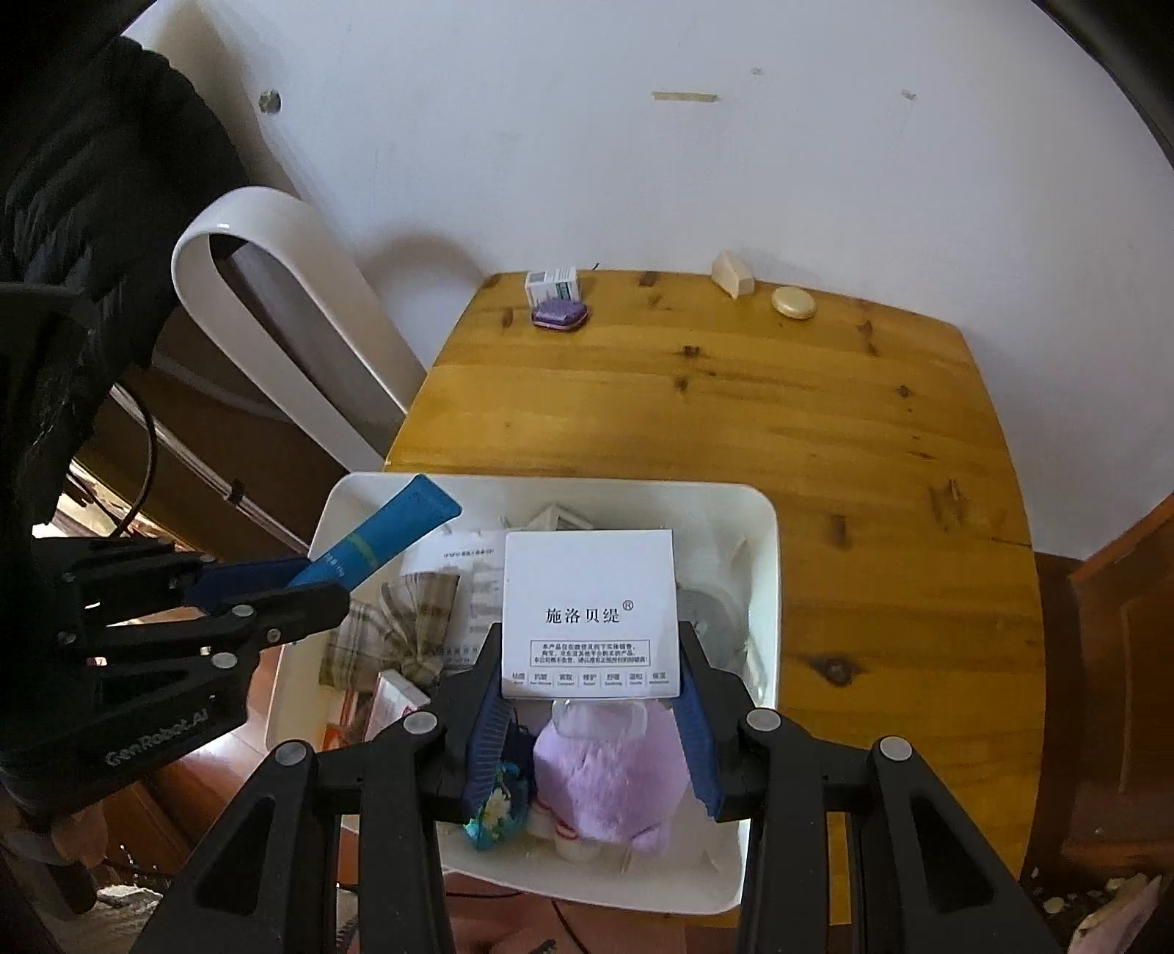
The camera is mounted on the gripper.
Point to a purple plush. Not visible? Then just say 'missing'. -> 606,771
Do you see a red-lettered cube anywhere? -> No
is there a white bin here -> Yes
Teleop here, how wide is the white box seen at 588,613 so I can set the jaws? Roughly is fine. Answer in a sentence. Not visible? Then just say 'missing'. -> My estimate is 4 centimeters.
